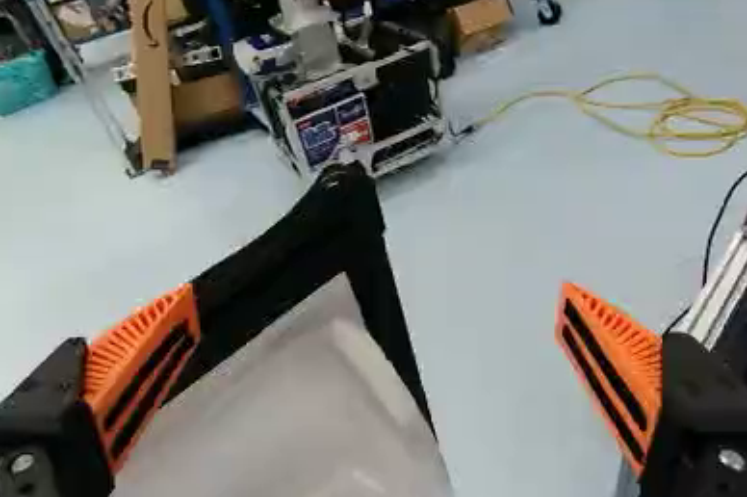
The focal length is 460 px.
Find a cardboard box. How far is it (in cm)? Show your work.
Location: (480, 22)
Endpoints: (476, 0), (489, 47)
Span in the image = √((489 - 476)² + (47 - 0)²) = 49 px
True span ≈ 25.2 cm
Distance from the camera = focal length × true span / span in the image = 460 × 25.2 / 49 = 236.6 cm
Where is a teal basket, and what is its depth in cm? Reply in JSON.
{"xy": [18, 83], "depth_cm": 337.1}
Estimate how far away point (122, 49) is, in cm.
376.9
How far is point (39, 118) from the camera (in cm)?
320.8
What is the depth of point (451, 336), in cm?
112.2
